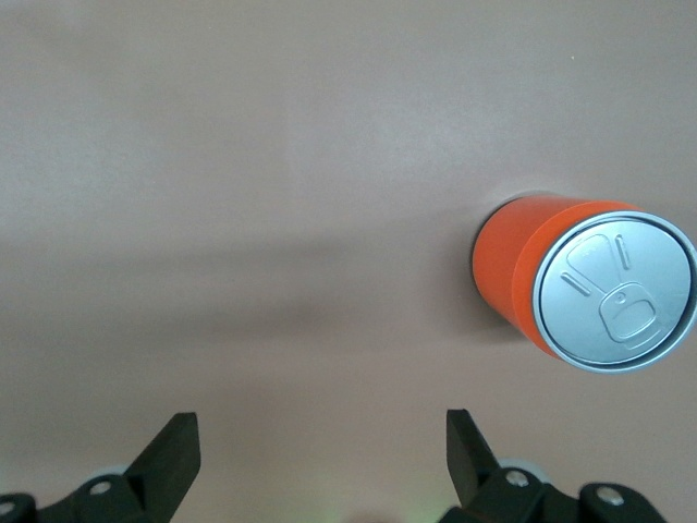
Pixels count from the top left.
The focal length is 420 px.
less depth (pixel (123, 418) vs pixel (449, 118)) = pixel (449, 118)
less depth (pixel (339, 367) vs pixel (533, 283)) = pixel (533, 283)
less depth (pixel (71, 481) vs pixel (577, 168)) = pixel (577, 168)
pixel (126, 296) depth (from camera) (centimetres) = 63
